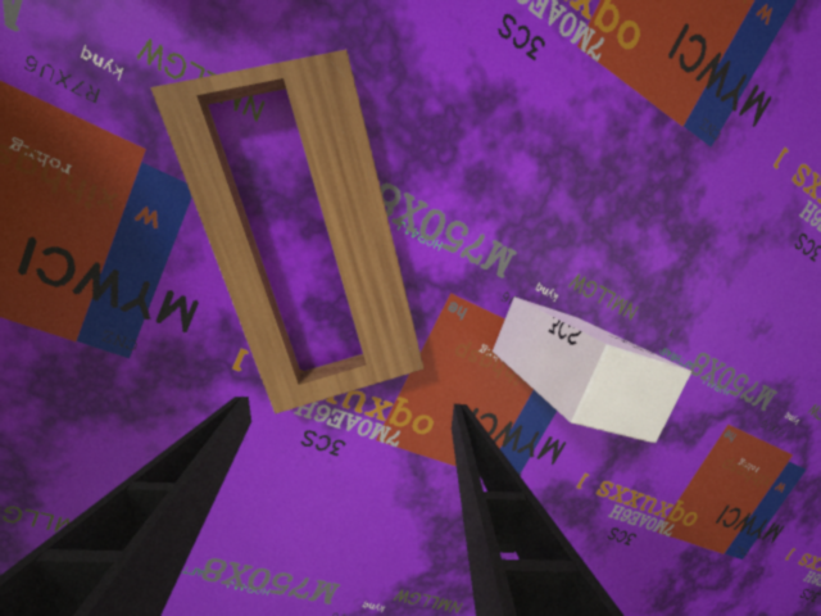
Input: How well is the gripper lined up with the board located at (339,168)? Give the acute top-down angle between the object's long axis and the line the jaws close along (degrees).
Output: about 74°
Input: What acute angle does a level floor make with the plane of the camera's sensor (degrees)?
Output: about 19°
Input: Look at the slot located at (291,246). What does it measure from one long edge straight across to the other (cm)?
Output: about 3 cm
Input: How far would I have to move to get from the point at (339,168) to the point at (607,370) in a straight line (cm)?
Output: about 13 cm
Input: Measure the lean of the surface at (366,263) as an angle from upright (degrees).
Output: about 90°
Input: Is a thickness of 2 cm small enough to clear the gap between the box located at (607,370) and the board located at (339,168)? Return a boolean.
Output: true
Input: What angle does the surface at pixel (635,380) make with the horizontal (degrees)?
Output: about 0°
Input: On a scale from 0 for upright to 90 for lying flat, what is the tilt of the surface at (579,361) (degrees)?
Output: about 0°
